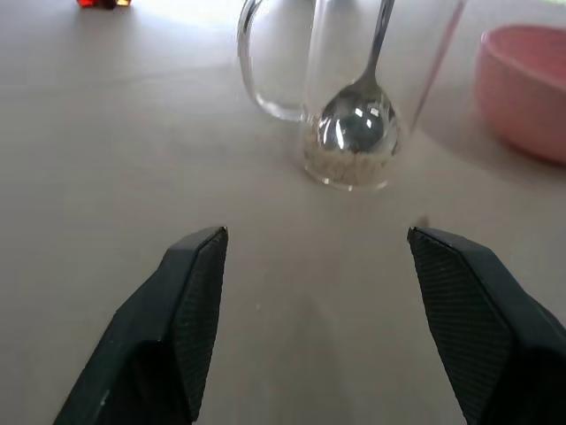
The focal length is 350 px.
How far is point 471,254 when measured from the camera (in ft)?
0.246

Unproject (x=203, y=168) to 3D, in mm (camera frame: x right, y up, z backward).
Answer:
(-43, 24, -187)

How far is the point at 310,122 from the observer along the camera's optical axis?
19.7 cm

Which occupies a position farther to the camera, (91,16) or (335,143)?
(91,16)

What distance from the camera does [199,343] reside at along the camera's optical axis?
7.0cm

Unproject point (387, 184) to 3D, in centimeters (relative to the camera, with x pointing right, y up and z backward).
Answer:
(5.7, 1.6, -19.2)

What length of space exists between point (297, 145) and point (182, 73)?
0.122 meters

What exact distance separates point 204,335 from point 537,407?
61 millimetres

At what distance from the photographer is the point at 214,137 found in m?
0.208

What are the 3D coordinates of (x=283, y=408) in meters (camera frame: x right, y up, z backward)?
(0.000, -0.056, -0.099)

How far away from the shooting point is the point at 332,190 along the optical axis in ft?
0.612

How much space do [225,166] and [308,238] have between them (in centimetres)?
6.4

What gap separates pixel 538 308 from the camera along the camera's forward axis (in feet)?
0.201

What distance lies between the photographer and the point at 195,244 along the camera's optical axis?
8.1 cm

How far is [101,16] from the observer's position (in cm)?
34.5

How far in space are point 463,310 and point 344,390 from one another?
0.172 feet

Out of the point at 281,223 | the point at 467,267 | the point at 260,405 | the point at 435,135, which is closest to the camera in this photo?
the point at 467,267

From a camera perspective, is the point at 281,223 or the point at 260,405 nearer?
the point at 260,405

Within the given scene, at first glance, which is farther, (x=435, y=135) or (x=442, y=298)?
(x=435, y=135)

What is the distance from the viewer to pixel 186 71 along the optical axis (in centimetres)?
26.8

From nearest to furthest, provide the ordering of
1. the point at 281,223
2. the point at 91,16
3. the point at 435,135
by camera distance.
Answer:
the point at 281,223 < the point at 435,135 < the point at 91,16

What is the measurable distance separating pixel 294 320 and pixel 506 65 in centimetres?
18.9

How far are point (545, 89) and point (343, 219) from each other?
5.27 inches
